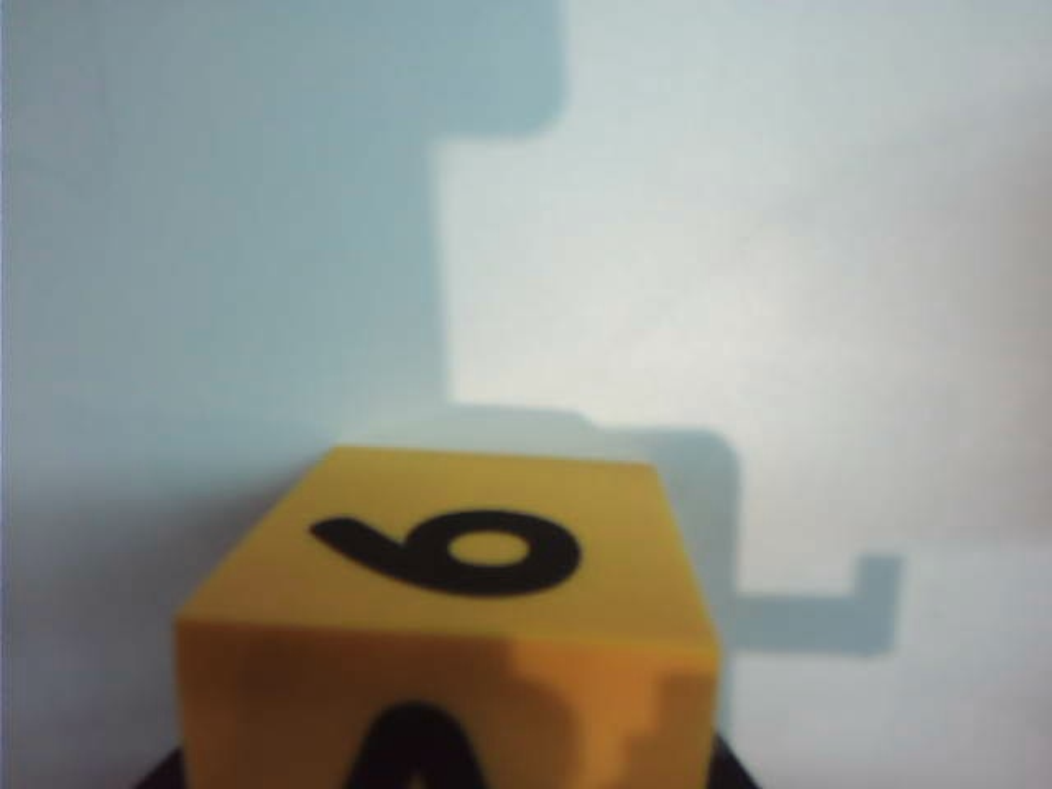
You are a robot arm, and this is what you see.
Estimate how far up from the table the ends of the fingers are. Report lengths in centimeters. 2.8 cm
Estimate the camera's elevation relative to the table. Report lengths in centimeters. 11.0 cm
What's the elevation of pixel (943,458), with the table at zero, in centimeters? 0.0 cm
